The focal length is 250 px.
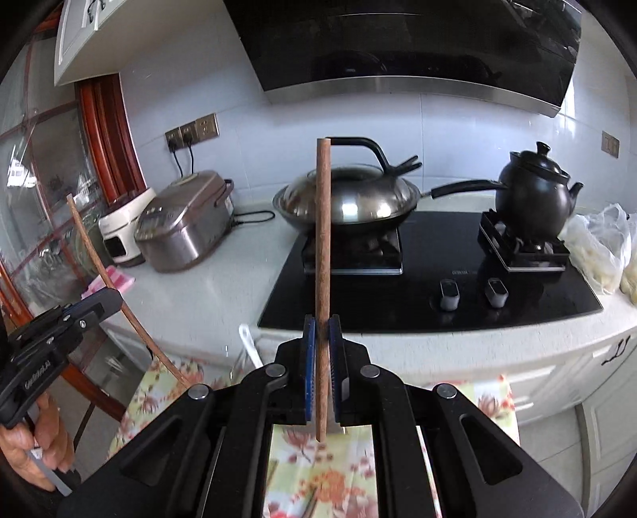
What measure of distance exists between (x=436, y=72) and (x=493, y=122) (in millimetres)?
298

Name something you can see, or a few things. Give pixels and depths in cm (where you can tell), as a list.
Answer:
- black glass stove (418, 287)
- lidded steel wok (358, 199): 42.3 cm

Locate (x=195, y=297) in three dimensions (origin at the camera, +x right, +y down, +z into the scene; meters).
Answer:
(-0.306, 0.084, 0.541)

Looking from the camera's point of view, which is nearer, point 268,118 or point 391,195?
point 391,195

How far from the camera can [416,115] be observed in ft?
2.004

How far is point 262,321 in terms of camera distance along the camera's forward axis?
0.447 metres

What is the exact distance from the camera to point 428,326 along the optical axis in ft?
1.246

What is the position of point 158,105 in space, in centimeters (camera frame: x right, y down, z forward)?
(-65.8, -64.1, 67.7)

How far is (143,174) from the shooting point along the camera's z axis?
881 millimetres

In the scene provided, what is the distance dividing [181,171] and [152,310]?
61.7 cm

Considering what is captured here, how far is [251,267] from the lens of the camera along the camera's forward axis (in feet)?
2.004

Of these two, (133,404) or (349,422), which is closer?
(349,422)

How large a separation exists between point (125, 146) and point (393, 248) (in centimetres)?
117.6

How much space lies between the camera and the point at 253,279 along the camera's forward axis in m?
0.564

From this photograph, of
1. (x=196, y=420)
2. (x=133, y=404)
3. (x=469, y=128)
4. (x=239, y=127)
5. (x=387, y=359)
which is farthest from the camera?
(x=239, y=127)

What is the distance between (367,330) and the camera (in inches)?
15.72

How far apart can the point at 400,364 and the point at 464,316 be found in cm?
15.3

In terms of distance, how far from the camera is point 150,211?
0.568m
